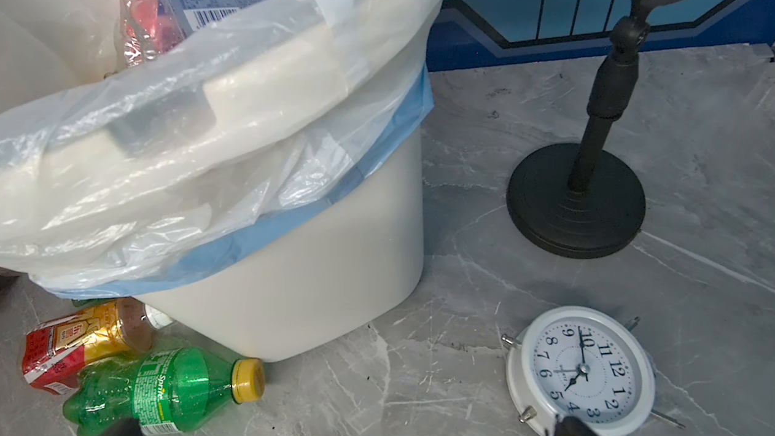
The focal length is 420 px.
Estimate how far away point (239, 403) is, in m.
0.363
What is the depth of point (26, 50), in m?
0.259
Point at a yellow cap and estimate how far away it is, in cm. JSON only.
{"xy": [247, 370], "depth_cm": 33.1}
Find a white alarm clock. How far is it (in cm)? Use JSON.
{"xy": [578, 365], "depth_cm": 28.4}
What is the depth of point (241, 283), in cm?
23.6
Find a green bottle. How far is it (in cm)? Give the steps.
Position in the image: (169, 388)
Endpoints: (64, 405), (264, 379)
Apparent size = √((264 - 64)² + (405 - 379)²) = 202 px
Physical size ≈ 16.6 cm
Depth = focal length × physical size / apparent size = 420 × 16.6 / 202 = 34.5 cm
